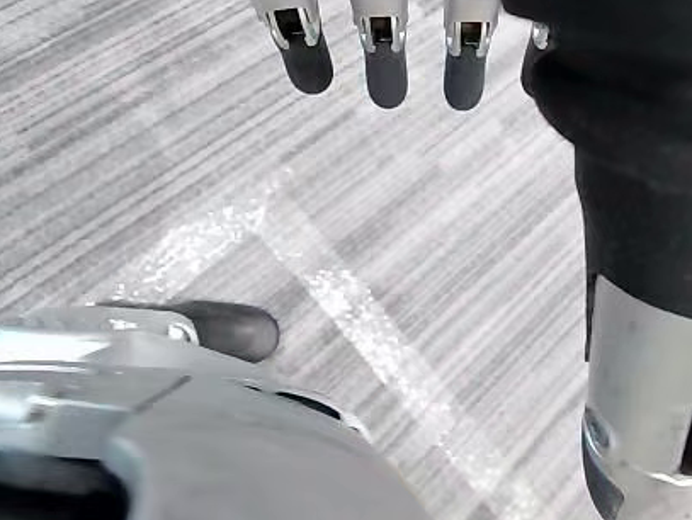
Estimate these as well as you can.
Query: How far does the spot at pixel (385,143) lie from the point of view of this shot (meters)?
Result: 0.636 meters.
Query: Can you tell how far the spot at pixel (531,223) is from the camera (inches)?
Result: 26.3 inches.
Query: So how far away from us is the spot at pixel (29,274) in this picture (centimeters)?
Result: 57.2 centimeters.
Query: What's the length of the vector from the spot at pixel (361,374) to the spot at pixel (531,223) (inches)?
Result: 11.8 inches.
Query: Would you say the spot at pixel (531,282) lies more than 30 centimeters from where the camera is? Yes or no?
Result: Yes.
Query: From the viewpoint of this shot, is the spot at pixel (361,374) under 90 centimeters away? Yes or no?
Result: Yes.
